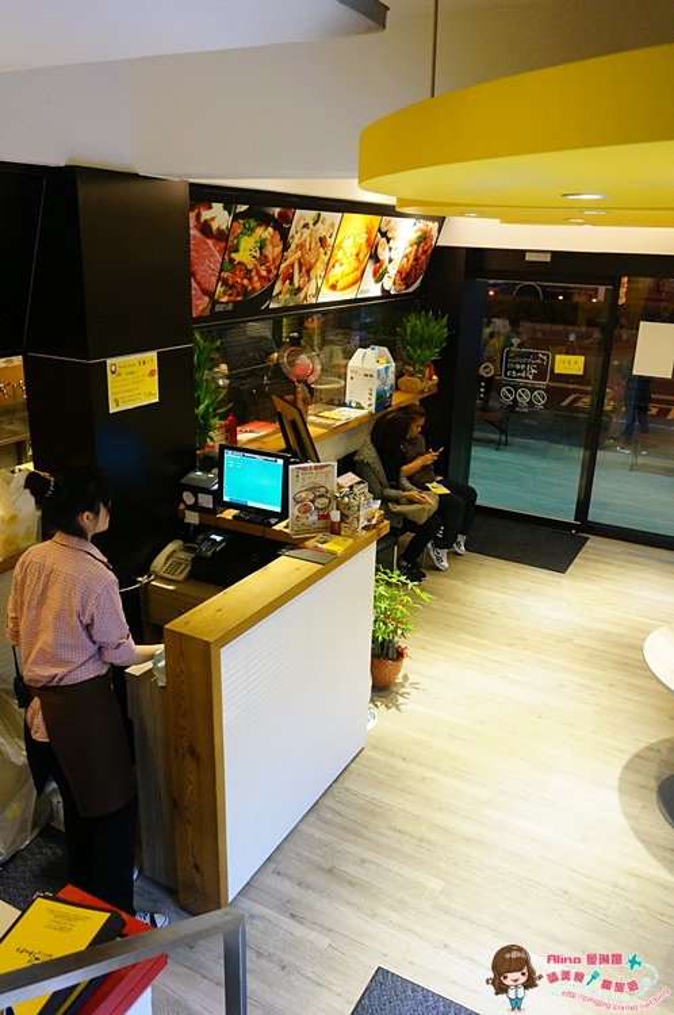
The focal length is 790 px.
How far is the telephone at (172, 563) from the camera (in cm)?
338.7
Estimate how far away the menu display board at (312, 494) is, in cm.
328.1
